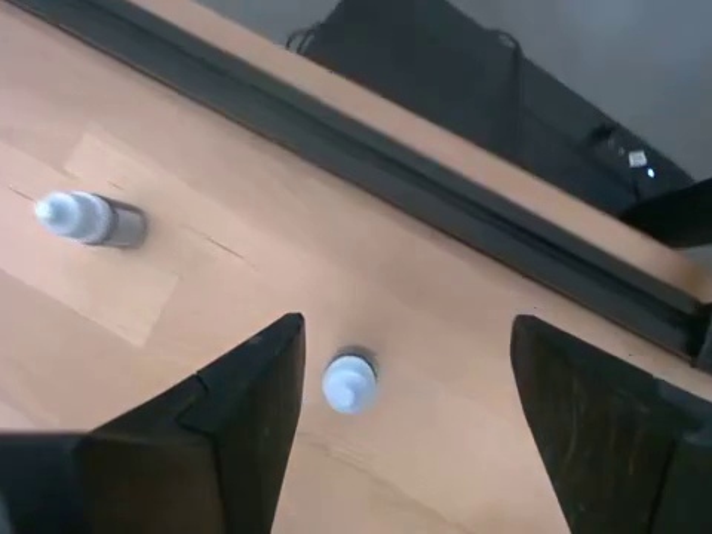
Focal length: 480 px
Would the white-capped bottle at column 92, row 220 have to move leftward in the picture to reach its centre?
no

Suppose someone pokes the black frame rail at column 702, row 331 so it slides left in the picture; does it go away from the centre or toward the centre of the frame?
toward the centre

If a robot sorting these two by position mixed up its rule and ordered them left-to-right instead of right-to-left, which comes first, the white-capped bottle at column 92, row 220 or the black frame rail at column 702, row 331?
the white-capped bottle

